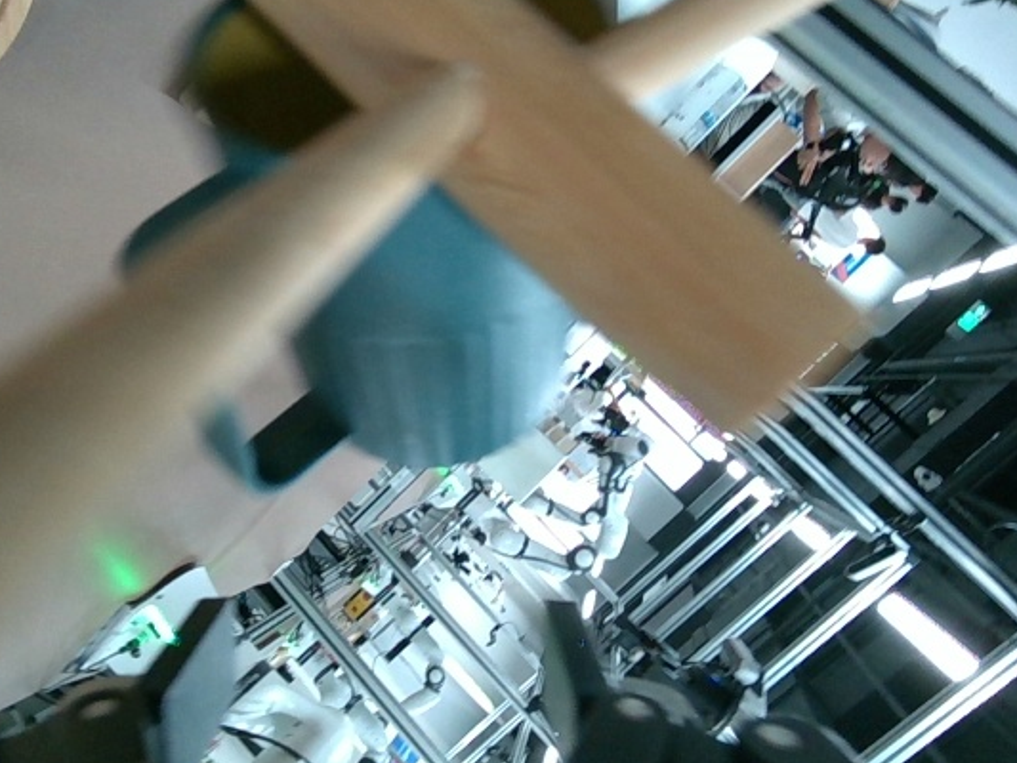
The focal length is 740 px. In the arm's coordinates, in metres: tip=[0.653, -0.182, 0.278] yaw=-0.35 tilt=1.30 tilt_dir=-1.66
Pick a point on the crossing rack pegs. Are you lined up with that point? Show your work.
Crossing rack pegs: pixel (203, 361)
Going straight down, the gripper lands at: (205, 452)
Error right in the picture ≈ 0.016 m
Error up in the picture ≈ 0.095 m
Picture right, in the arm's axes = (cos(yaw), sin(yaw)) = (cos(-0.35), sin(-0.35)) = (0.939, -0.343)
Picture up, in the arm's axes = (-sin(yaw), cos(yaw)) = (0.343, 0.939)
Move = error right × picture right + error up × picture up = 0.016 × (0.939, -0.343) + 0.095 × (0.343, 0.939) = (0.048, 0.084) m
New position = tip + move = (0.653, -0.182) + (0.048, 0.084) = (0.701, -0.098) m
Distance to move = √(0.048² + 0.084²) = 0.097 m
Lined up (within 0.02 m)? 0.097 ≥ 0.02, so no
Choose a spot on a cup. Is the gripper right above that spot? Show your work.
Cup: pixel (430, 346)
Going straight down, the gripper lands at: (205, 452)
Error right in the picture ≈ 0.050 m
Error up in the picture ≈ 0.036 m
Picture right, in the arm's axes = (cos(yaw), sin(yaw)) = (cos(-0.35), sin(-0.35)) = (0.939, -0.343)
Picture up, in the arm's axes = (-sin(yaw), cos(yaw)) = (0.343, 0.939)
Move = error right × picture right + error up × picture up = 0.050 × (0.939, -0.343) + 0.036 × (0.343, 0.939) = (0.059, 0.017) m
New position = tip + move = (0.653, -0.182) + (0.059, 0.017) = (0.712, -0.165) m
Distance to move = √(0.059² + 0.017²) = 0.061 m
Lined up (within 0.02 m)? 0.061 ≥ 0.02, so no
